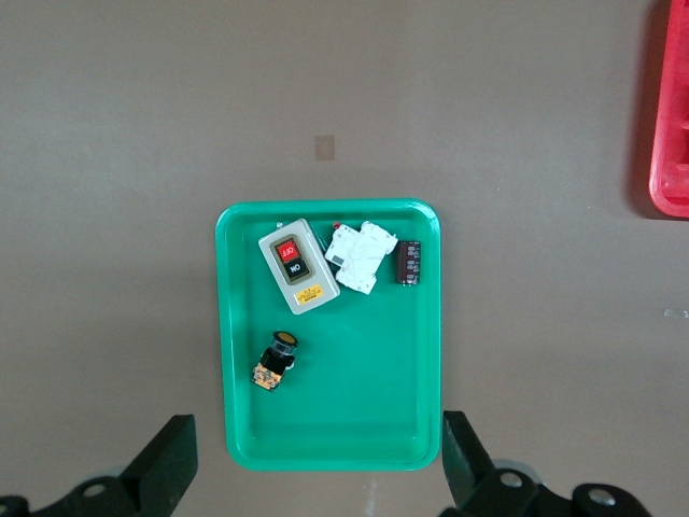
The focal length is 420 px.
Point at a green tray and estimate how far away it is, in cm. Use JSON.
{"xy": [355, 406], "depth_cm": 53.1}
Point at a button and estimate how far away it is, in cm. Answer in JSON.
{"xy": [287, 252], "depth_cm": 46.2}
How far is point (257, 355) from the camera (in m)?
0.528
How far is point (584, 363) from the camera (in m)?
0.518
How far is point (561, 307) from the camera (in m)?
0.512
